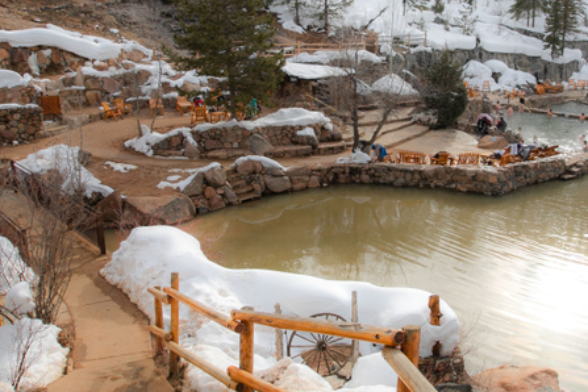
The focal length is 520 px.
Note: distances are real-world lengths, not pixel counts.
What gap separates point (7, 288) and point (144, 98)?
14.5 metres

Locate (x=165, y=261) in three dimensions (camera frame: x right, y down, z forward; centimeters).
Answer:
(-179, 88, 786)

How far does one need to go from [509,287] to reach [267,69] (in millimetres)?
11158

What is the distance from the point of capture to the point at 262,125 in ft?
55.6

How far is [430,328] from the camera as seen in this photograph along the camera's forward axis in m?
6.33

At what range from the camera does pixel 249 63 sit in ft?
56.2

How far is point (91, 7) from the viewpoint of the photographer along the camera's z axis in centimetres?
2697

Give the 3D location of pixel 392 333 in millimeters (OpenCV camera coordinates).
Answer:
(520, 684, 2685)

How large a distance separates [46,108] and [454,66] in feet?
48.4

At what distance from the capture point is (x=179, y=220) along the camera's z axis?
1237 cm

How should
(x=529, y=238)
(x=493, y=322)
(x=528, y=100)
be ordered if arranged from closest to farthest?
(x=493, y=322), (x=529, y=238), (x=528, y=100)

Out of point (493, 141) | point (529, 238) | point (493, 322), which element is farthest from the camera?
point (493, 141)

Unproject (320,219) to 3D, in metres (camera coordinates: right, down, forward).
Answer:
(0.74, 0.50, 13.01)

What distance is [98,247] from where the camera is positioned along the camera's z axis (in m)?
10.1

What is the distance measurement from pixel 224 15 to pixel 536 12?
33497mm

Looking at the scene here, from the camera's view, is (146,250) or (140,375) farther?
(146,250)

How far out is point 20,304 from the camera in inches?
253

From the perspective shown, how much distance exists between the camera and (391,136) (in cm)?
1950

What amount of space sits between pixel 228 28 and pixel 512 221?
1068cm

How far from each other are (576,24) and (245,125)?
31.0 metres

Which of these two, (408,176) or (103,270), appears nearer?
(103,270)

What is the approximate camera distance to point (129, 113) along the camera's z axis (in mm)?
20143
